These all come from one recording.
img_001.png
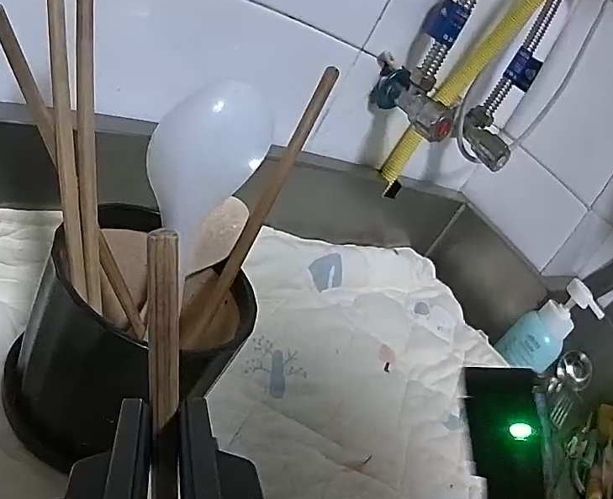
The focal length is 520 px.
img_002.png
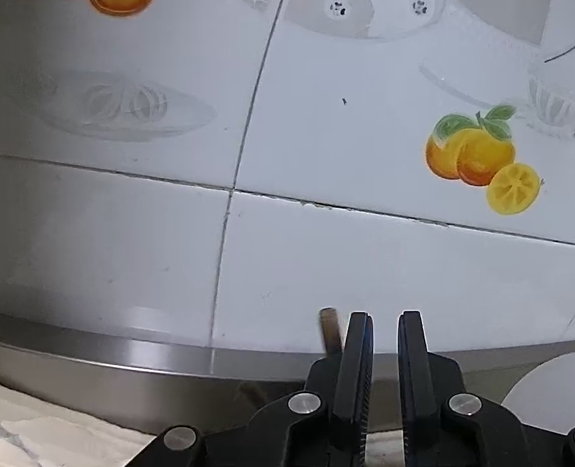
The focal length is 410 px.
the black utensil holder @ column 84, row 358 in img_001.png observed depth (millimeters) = 201
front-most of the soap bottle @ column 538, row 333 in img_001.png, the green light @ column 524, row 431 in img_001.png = green light
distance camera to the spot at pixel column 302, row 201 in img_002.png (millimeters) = 225
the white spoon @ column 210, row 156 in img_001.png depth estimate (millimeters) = 269
